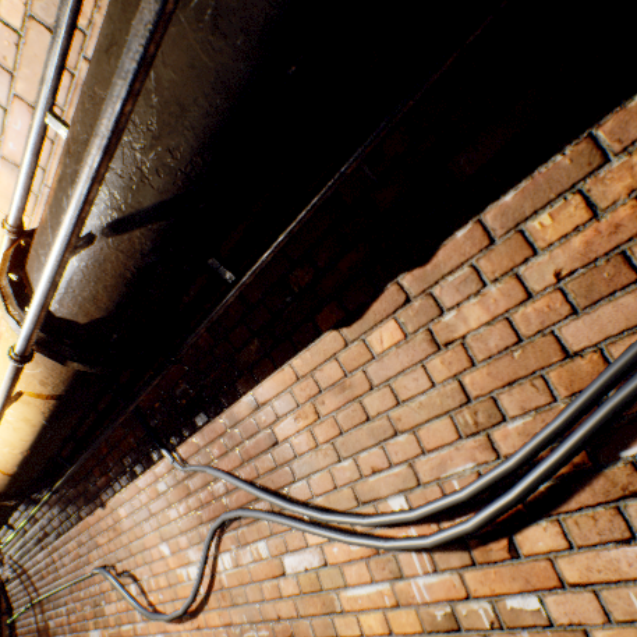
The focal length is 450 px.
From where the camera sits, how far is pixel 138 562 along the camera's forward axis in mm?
3188

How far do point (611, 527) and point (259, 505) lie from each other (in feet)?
4.95

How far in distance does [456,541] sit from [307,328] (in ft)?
3.01

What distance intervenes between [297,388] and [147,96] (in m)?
1.25

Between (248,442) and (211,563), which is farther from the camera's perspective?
(211,563)

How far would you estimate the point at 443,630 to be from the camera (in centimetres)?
145

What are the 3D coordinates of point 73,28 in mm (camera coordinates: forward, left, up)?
(1099, 588, 686)

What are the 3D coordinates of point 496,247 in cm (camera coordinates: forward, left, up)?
(129, -50, 19)

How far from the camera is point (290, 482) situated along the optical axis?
198cm

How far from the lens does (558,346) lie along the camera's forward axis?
122cm

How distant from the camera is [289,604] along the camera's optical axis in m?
2.00

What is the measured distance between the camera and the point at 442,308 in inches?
56.1

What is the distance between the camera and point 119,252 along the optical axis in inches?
45.7

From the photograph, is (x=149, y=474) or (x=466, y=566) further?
(x=149, y=474)

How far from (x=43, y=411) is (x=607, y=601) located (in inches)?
81.5

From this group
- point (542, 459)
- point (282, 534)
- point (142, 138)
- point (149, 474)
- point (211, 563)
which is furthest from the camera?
point (149, 474)

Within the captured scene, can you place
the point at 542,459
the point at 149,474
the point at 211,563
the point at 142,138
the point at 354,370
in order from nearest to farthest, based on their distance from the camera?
the point at 142,138, the point at 542,459, the point at 354,370, the point at 211,563, the point at 149,474

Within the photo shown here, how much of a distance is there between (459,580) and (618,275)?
104cm

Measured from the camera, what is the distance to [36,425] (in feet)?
6.37

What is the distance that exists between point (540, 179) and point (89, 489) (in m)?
3.81

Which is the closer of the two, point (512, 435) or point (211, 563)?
point (512, 435)

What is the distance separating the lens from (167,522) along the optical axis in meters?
2.82

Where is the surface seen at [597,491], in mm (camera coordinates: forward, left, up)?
(1158, -727, -456)
